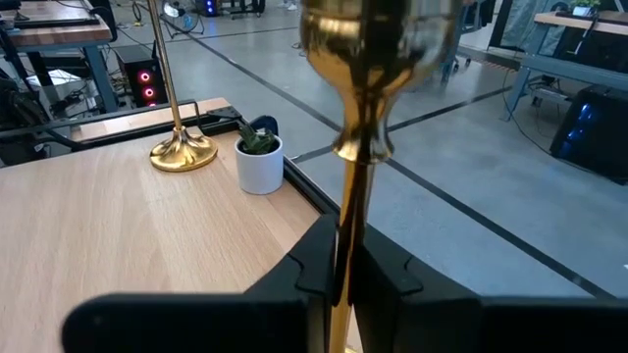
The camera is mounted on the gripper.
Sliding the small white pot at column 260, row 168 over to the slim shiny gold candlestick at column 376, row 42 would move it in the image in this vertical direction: up.
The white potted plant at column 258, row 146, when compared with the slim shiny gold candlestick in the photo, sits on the left.
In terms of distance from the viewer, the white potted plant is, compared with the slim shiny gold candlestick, farther.
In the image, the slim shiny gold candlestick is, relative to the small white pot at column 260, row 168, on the right.
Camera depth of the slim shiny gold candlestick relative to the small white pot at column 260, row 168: closer.
